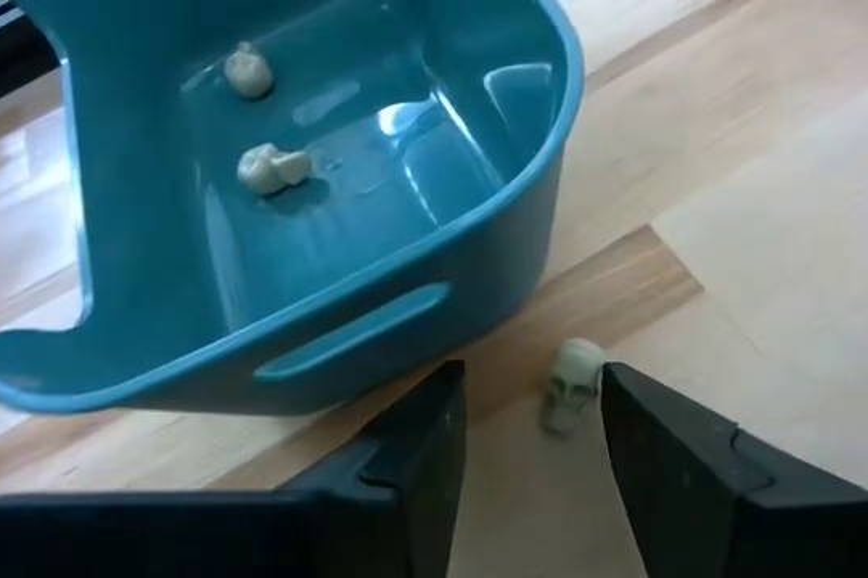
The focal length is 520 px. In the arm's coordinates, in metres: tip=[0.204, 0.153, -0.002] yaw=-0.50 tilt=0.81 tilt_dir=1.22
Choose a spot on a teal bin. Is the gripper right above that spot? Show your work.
Teal bin: at (381, 299)
Going straight down, the gripper lands at: (539, 395)
Offset right in the picture ≈ -0.019 m
Offset up in the picture ≈ 0.002 m
Picture right, in the arm's axes = (cos(yaw), sin(yaw)) = (cos(-0.50), sin(-0.50)) = (0.878, -0.479)
Picture up, in the arm's axes = (-sin(yaw), cos(yaw)) = (0.479, 0.878)
Move = offset right × picture right + offset up × picture up = -0.019 × (0.878, -0.479) + 0.002 × (0.479, 0.878) = (-0.016, 0.011) m
New position = tip + move = (0.204, 0.153) + (-0.016, 0.011) = (0.188, 0.164) m
Distance to move = √((-0.016)² + 0.011²) = 0.019 m
Lined up (within 0.02 m)? 0.019 < 0.02, so yes
